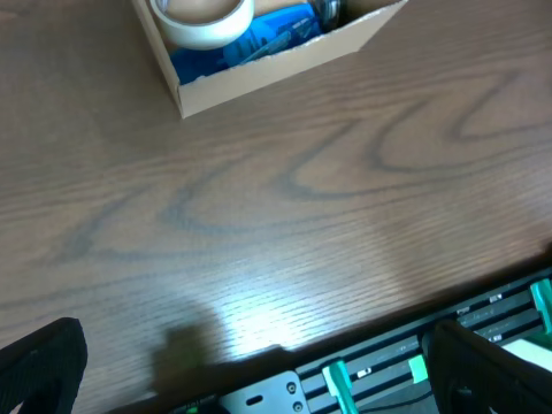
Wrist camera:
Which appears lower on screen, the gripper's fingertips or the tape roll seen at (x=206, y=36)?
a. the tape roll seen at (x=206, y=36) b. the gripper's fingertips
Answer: b. the gripper's fingertips
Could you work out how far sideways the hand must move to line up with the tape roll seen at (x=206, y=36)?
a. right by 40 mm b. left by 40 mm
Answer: b. left by 40 mm
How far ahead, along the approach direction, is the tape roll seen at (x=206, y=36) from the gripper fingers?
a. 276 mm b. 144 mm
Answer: a. 276 mm
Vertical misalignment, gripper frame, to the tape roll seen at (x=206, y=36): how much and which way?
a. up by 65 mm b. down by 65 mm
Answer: a. up by 65 mm
